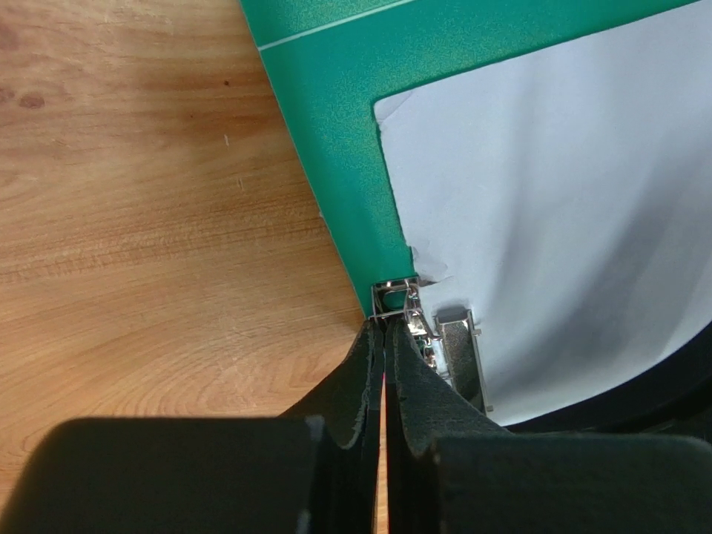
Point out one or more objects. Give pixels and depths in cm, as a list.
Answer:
- folder (328,101): 10.6 cm
- metal clip (457,340): 16.0 cm

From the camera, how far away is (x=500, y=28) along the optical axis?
0.336 feet

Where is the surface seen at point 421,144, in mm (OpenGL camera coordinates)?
(16, 30, -117)

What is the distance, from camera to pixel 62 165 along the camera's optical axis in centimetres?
10.3

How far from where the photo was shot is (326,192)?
11.9 cm

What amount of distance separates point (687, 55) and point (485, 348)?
10.3 centimetres

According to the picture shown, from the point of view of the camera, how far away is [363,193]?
0.122 m

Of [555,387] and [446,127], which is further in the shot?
[555,387]

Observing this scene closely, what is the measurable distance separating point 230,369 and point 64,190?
0.227 feet

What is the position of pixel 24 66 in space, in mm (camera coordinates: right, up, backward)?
(-60, 36, -91)

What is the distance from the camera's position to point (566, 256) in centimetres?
14.8

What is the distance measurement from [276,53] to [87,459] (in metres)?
0.086

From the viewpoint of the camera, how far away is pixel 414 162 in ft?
0.391

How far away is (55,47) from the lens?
0.294 feet

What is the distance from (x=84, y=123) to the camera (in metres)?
0.098

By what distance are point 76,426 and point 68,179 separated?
0.087 m

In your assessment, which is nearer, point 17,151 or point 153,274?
point 17,151

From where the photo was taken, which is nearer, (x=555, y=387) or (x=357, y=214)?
(x=357, y=214)
